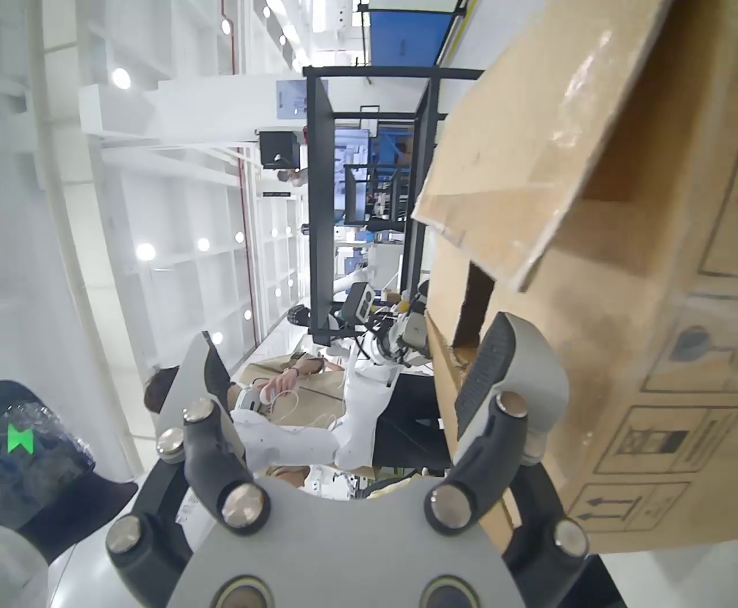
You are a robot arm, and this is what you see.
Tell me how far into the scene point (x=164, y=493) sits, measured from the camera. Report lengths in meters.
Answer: approximately 0.070 m
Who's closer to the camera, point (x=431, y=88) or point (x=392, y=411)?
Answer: point (x=431, y=88)
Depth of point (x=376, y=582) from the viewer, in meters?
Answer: approximately 0.052 m
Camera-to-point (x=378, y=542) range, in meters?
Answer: approximately 0.056 m
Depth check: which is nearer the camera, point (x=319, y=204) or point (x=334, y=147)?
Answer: point (x=319, y=204)
